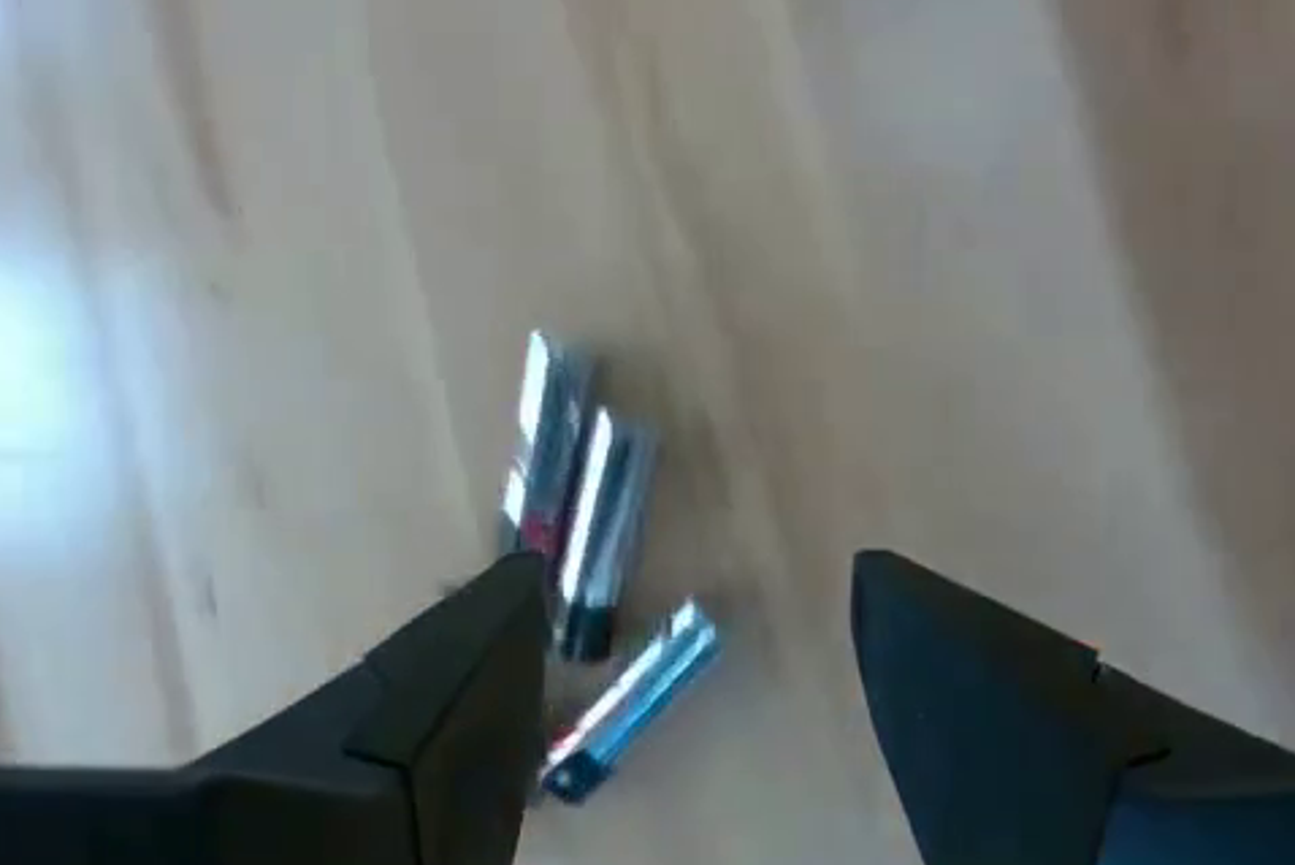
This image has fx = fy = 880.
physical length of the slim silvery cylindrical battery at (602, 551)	5 centimeters.
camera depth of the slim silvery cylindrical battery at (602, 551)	18 centimeters.
